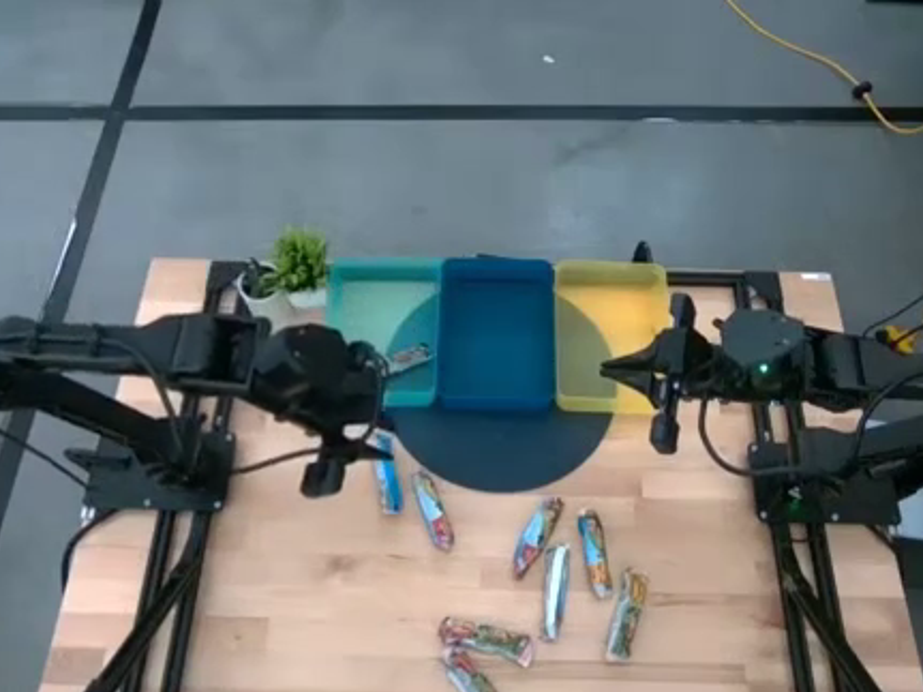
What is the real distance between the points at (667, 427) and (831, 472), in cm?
31.1
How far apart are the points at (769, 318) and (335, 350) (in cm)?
41.8
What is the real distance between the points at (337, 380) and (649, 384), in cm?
34.3
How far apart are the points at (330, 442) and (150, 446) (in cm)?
30.0
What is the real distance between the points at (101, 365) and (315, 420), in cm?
20.9
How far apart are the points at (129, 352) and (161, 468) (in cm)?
32.3
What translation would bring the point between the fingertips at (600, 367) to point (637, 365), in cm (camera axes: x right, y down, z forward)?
4.1, -0.2, -1.4
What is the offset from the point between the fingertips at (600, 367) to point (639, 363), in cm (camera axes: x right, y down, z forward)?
4.2, -0.4, -2.1
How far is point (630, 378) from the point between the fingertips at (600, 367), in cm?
4.7
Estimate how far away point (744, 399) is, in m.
0.733
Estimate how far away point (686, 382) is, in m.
0.694
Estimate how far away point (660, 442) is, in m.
0.732
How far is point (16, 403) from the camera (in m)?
0.719
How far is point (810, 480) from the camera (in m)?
0.916
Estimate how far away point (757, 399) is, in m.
0.726
